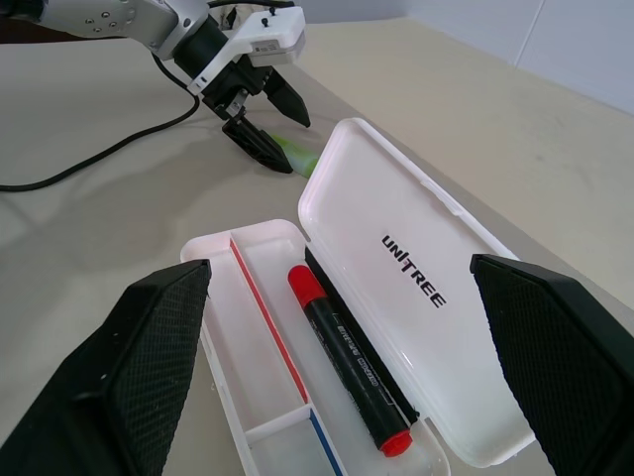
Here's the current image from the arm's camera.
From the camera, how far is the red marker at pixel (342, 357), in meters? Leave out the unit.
0.221
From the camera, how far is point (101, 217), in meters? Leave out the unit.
0.295
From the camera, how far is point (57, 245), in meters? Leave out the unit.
0.272
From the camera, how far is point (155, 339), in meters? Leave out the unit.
0.068
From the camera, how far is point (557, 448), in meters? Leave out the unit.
0.068
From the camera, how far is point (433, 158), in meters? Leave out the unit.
0.408
